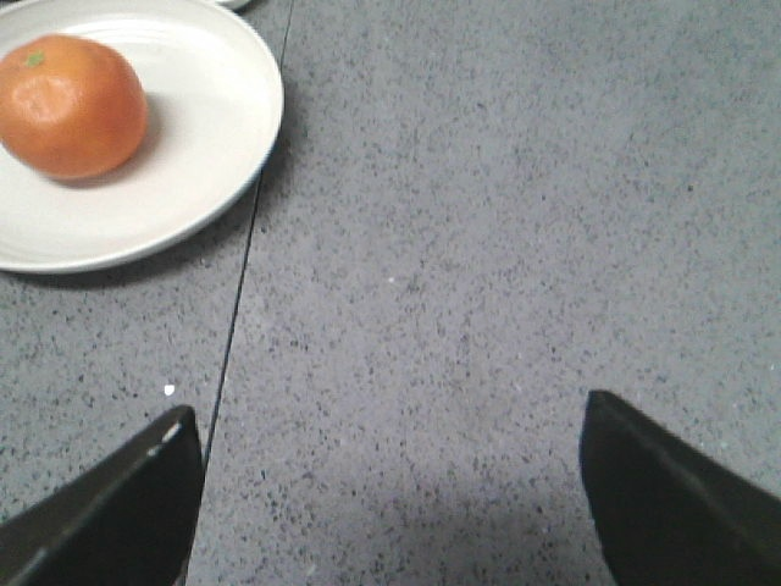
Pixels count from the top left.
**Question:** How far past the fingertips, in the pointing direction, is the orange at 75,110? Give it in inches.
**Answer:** 7.5 in

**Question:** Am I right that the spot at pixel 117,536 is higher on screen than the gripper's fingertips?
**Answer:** No

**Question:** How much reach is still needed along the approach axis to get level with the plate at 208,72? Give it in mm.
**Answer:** 278 mm

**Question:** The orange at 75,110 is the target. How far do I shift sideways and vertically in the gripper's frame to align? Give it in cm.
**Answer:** Left 14.5 cm, then up 4.6 cm

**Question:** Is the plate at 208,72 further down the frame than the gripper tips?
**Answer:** No

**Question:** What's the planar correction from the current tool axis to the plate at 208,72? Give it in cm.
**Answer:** Left 10.6 cm, then up 6.1 cm

